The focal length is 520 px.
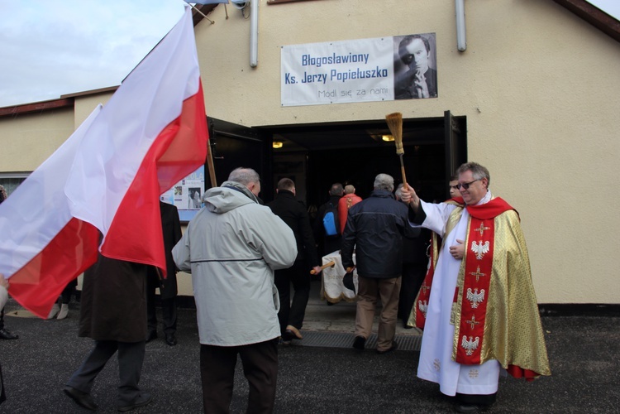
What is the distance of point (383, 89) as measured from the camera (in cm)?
683

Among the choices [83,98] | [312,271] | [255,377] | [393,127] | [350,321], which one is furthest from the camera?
[83,98]

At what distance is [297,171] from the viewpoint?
35.7 feet

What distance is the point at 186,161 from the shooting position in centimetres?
355

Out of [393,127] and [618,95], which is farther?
[618,95]

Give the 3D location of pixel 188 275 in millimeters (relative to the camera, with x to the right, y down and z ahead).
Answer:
(-1735, 977, 7465)

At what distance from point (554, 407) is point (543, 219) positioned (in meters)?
2.94

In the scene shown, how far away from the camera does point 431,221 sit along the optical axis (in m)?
4.23

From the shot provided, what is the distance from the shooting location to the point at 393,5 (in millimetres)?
6770

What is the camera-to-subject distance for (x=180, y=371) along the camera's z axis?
4.91 meters

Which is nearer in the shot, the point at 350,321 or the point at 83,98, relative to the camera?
the point at 350,321

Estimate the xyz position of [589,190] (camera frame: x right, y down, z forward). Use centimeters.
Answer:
(331, -20, 617)

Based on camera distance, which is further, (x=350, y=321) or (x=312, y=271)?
(x=350, y=321)

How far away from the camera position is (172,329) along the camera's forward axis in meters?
5.86

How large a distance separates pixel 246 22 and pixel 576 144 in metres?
4.57

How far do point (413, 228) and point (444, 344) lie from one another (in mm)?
1676

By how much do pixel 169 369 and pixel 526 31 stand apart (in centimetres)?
556

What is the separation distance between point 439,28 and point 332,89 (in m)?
1.55

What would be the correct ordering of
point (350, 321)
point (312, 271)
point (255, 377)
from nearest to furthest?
point (255, 377)
point (312, 271)
point (350, 321)

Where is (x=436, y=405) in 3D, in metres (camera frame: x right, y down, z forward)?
(0.96, 1.51, 3.97)

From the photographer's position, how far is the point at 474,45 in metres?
6.48

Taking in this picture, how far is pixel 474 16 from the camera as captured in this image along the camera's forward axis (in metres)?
6.46

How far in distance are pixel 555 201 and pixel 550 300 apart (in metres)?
1.19
